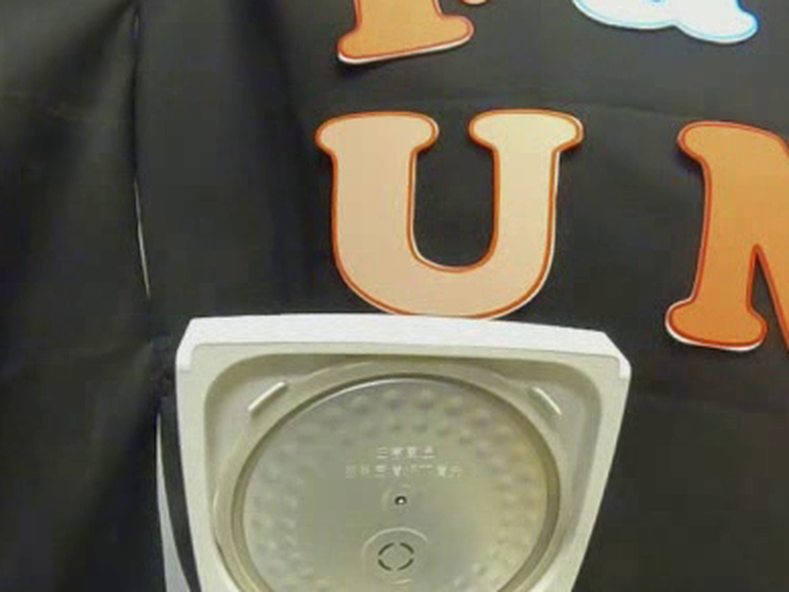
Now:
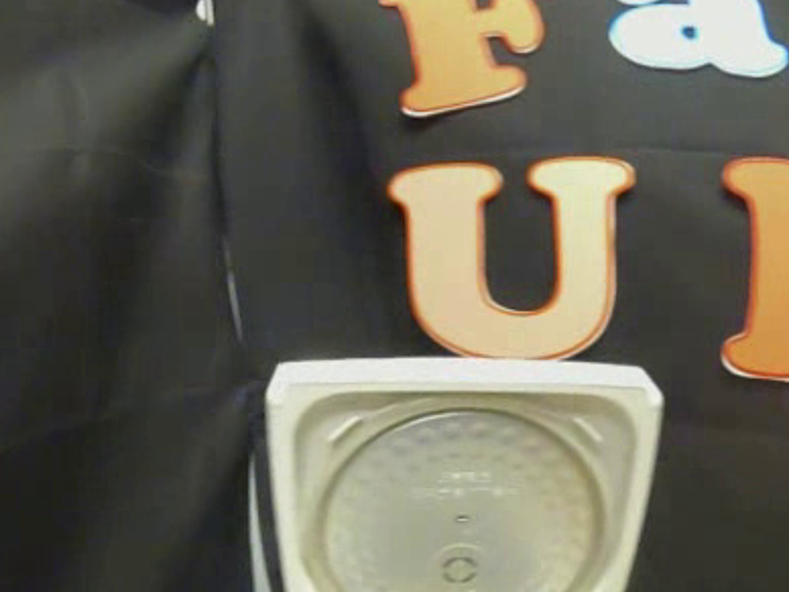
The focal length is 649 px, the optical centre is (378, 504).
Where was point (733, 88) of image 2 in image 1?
[695, 51]
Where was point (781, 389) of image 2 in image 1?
[726, 358]
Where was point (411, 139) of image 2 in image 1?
[344, 86]
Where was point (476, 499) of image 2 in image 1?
[417, 477]
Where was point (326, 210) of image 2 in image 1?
[249, 161]
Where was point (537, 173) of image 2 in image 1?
[478, 125]
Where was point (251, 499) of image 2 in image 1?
[158, 474]
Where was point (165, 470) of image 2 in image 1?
[64, 438]
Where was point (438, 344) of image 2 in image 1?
[363, 301]
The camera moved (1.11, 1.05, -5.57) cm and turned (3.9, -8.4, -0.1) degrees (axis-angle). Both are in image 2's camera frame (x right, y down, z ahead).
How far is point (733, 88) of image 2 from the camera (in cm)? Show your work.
Match in image 1: (695, 51)
Lens distortion: too large to triangulate
Depth ≈ 54.7 cm
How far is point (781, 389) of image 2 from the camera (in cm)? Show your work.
Match in image 1: (726, 358)
Lens distortion: too large to triangulate
Depth ≈ 64.5 cm
